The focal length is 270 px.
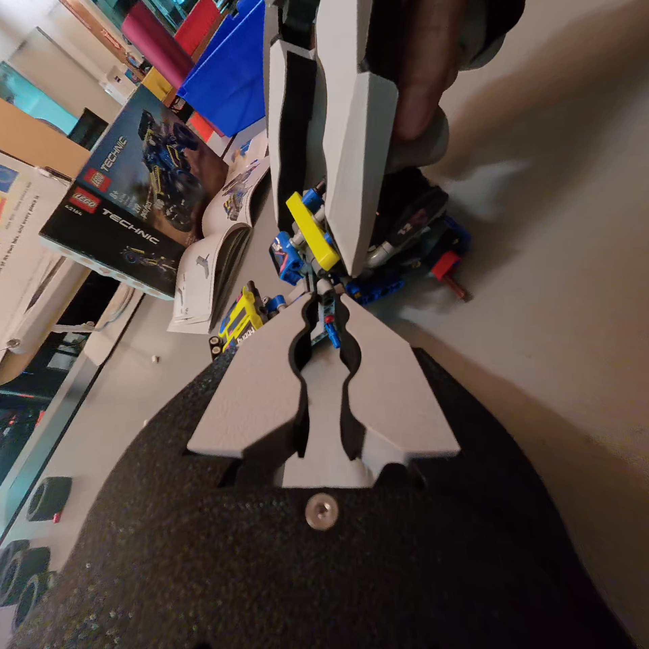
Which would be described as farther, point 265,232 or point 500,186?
point 265,232

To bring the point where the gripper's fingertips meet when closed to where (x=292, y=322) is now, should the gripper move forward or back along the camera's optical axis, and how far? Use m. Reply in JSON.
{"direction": "back", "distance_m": 0.043}

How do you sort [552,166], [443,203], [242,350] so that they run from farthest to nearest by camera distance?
1. [552,166]
2. [443,203]
3. [242,350]

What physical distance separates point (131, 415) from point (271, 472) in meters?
0.320

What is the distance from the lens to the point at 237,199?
338 mm

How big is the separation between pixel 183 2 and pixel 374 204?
6.578m

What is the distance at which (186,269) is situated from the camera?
1.099 ft

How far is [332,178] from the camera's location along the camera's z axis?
0.335 ft

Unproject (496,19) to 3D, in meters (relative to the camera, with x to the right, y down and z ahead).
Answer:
(0.077, -0.136, 0.122)

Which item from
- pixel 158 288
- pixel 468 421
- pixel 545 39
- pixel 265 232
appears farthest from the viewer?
pixel 158 288

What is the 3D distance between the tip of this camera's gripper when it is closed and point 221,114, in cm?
53.7

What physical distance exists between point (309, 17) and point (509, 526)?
192 mm

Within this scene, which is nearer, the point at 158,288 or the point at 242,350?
the point at 242,350

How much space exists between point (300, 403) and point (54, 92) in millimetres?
7149

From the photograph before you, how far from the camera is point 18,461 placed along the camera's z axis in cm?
49.0

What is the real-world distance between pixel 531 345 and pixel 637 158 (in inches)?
3.94

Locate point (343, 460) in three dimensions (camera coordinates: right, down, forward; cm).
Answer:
(1.0, 7.3, 14.7)

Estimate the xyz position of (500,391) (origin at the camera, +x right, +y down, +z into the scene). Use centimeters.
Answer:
(7.7, 2.9, 11.9)

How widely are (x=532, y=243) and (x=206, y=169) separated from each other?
445 mm

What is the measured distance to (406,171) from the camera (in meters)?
0.125

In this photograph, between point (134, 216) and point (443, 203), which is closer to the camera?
point (443, 203)

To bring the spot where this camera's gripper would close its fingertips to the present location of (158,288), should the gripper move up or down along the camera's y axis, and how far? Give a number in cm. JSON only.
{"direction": "up", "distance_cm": 3.0}

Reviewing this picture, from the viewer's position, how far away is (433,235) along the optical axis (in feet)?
0.453

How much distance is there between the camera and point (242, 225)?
0.311 m

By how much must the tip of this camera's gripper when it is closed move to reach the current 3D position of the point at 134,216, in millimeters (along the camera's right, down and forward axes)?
(-223, -112, 166)

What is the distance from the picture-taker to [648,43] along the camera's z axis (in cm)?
14.2

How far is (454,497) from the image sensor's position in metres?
0.056
